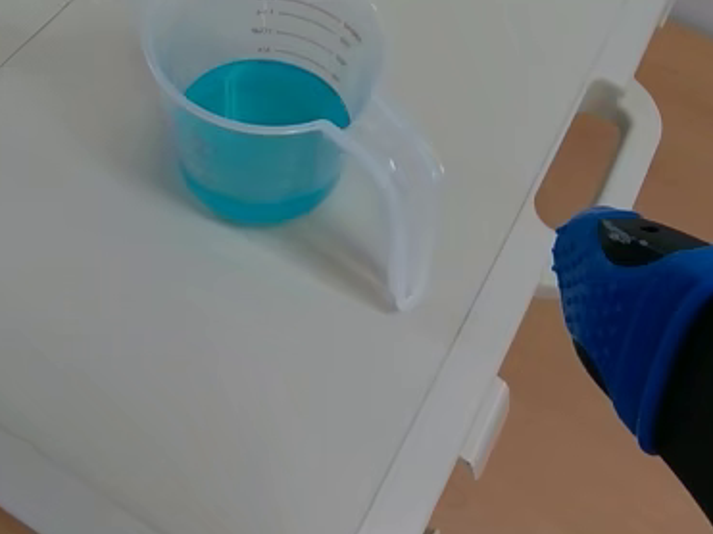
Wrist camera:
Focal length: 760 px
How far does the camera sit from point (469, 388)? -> 31.3 cm
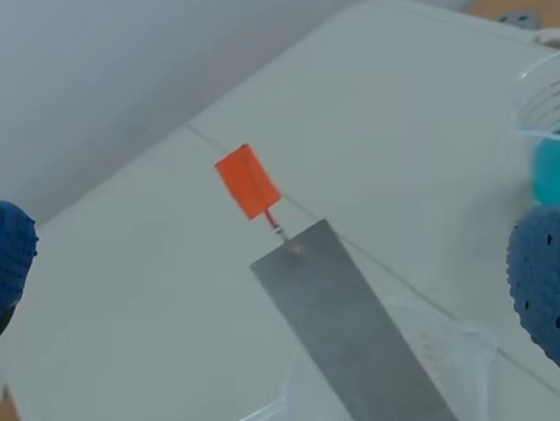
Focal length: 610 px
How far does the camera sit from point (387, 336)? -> 31.0 cm
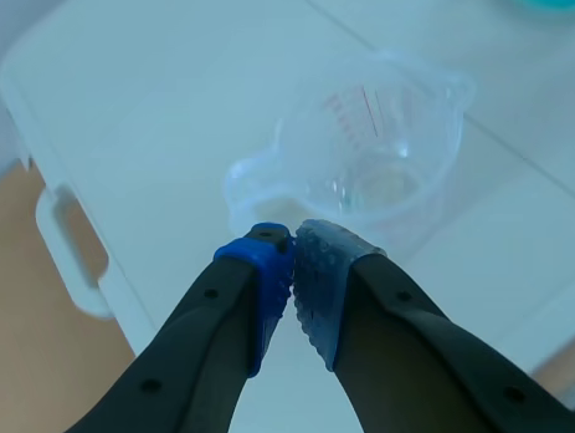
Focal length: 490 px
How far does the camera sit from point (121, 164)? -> 39.9 cm
